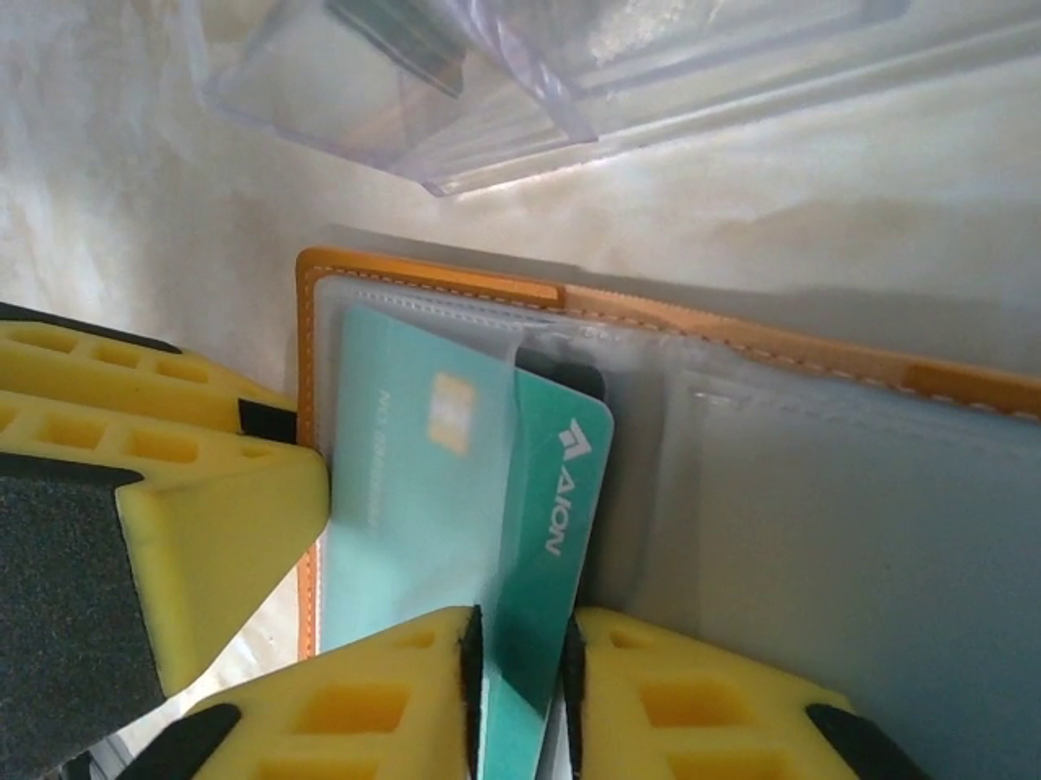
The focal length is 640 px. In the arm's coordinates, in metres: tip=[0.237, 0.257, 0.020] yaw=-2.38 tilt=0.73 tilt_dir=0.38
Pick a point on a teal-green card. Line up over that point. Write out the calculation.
Teal-green card: at (553, 489)
Spot straight below the gripper: (525, 638)
Offset right in the image ≈ 0.006 m
Offset up in the image ≈ 0.024 m
Image right, in the arm's axes = (cos(yaw), sin(yaw)) = (cos(-2.38), sin(-2.38)) = (-0.724, -0.690)
Image up, in the arm's axes = (-sin(yaw), cos(yaw)) = (0.690, -0.724)
Move = offset right × image right + offset up × image up = 0.006 × (-0.724, -0.690) + 0.024 × (0.690, -0.724) = (0.012, -0.022) m
Goal = tip + move = (0.237, 0.257) + (0.012, -0.022) = (0.249, 0.235) m
Distance to move = √(0.012² + (-0.022)²) = 0.025 m
Lined up already (within 0.02 m)? 0.025 ≥ 0.02, so no
